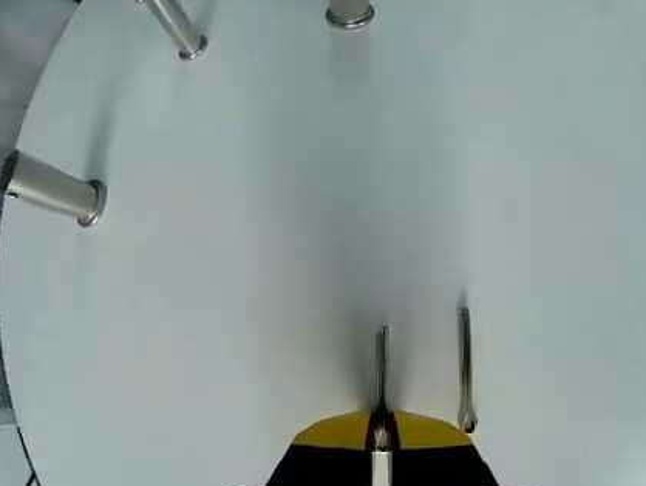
Q1. Say the depth of point [146, 150]. Round it.
A1. 15 cm

Q2. Find the distance between point [146, 150] and the cotter pin at [379, 361]. Round it.
A2. 15 cm

Q3. What is the depth value of the cotter pin at [379, 361]? Round it.
A3. 12 cm

Q4. What's the depth to point [543, 460]? Round it.
A4. 10 cm

Q5. Guess how far point [316, 113] is from the lens. Round it.
A5. 14 cm

